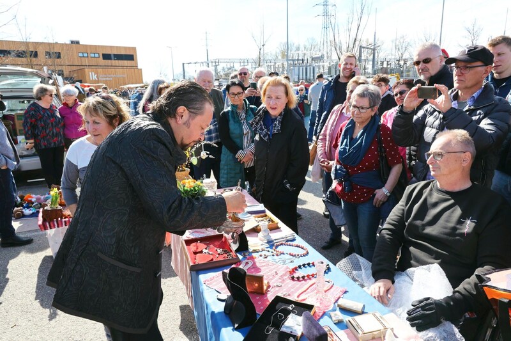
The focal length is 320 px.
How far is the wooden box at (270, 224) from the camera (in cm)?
251.6
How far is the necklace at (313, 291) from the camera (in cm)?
171.4
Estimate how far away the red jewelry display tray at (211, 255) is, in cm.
213.1
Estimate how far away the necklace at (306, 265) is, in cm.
188.8
